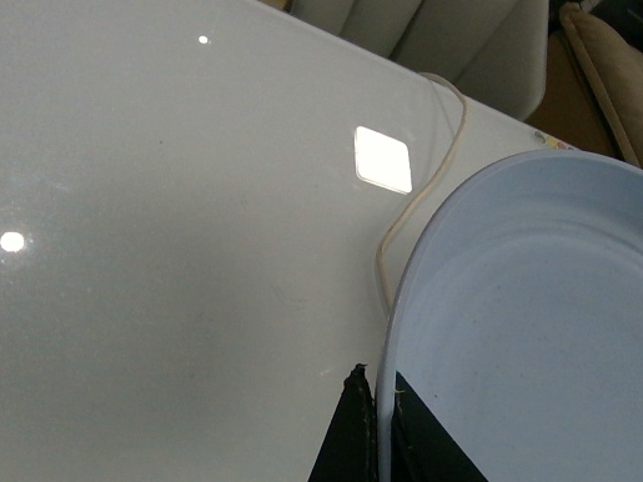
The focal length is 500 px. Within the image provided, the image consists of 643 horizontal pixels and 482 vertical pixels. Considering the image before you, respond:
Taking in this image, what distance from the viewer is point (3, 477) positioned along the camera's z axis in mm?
275

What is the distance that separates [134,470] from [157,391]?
0.052 meters

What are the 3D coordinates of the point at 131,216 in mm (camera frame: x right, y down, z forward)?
(-151, -19, 395)

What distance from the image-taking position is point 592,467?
12.8cm

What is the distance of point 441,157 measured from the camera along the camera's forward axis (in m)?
0.648

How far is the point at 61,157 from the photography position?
1.286 ft

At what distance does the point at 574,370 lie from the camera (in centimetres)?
14.2

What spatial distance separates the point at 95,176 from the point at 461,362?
356mm

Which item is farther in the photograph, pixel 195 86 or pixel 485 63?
pixel 485 63

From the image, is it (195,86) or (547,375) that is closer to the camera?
(547,375)

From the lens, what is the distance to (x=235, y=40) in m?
0.566

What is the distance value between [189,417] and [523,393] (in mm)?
269

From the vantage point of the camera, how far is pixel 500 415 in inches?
4.93

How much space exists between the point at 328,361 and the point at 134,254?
180mm

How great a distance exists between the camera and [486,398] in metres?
0.126

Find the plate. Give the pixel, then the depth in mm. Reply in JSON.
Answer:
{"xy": [552, 331], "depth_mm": 146}

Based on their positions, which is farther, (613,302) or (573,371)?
(613,302)

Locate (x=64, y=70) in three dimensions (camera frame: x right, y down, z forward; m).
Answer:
(-0.224, -0.148, 0.435)

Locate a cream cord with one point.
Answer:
(410, 209)
